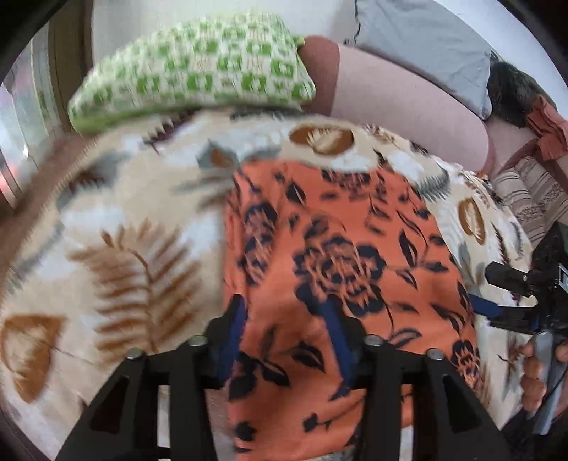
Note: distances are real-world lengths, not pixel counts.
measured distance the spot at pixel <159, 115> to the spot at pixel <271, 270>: 16 inches
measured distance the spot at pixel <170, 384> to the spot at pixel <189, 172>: 10 inches
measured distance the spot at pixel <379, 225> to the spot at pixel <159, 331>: 8 inches
